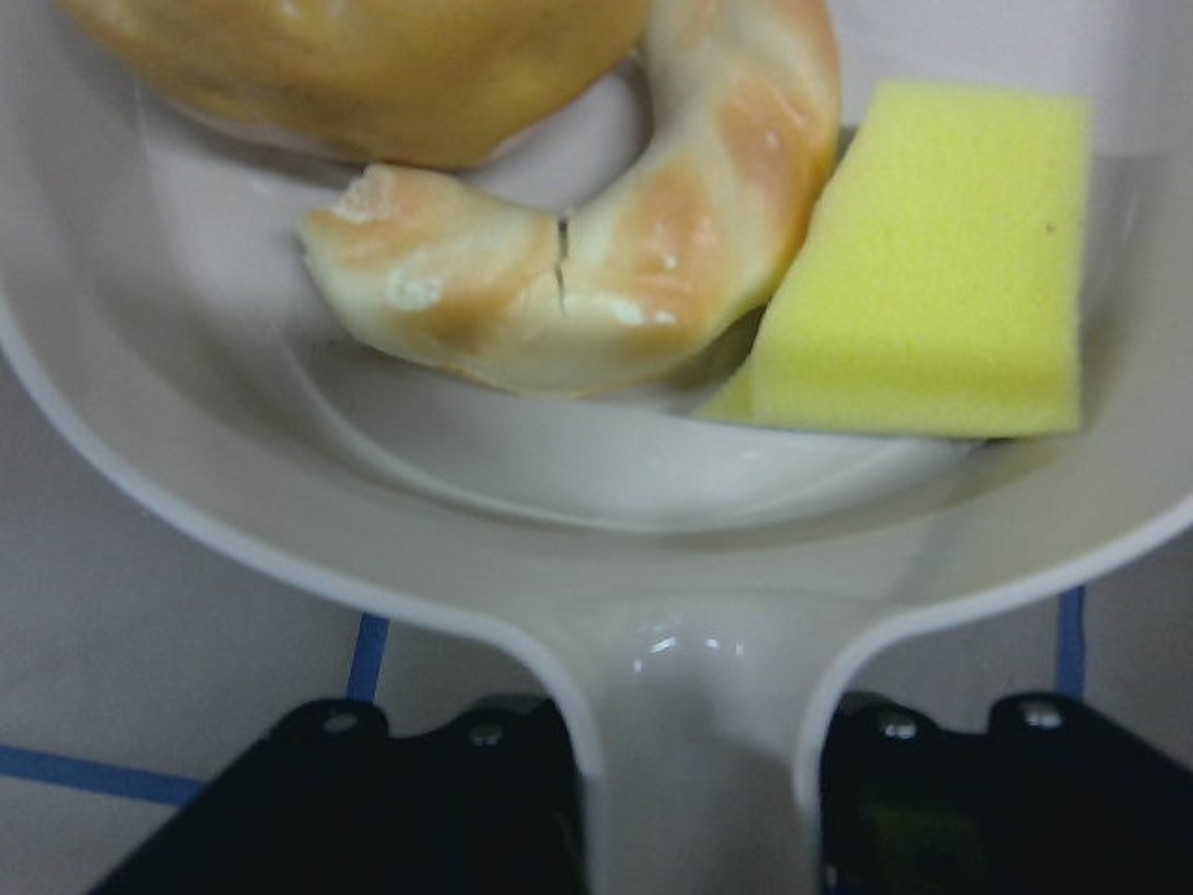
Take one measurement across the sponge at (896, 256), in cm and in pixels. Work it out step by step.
True size ≈ 6.0 cm
Opposite edges: (887, 433), (906, 83)
Size in the image = √((906 − 887)² + (433 − 83)²) = 351 px
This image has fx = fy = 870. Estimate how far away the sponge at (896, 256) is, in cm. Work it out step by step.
Depth = focal length × true size ÷ size in the image = 870 × 6.0 ÷ 351 = 14.9 cm
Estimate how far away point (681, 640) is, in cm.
12.3
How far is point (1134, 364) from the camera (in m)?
0.155
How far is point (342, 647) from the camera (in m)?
0.272
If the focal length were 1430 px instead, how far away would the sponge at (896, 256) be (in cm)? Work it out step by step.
Depth = focal length × true size ÷ size in the image = 1430 × 6.0 ÷ 351 = 24.4 cm
